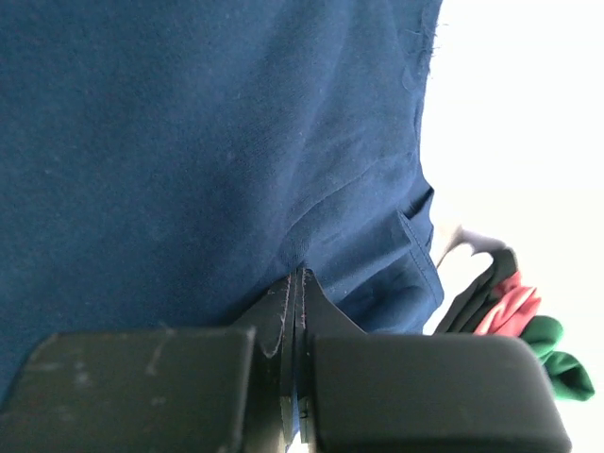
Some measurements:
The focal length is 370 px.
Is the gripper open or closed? The gripper looks closed, with its two jaws together.
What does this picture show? A gripper is over a large piece of navy blue fabric on a white surface, with a few other bunched-up cloths in white, black, red and green off to the right.
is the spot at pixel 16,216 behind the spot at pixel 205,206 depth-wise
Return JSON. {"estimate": false}
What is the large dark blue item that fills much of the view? A piece of fabric, likely a garment
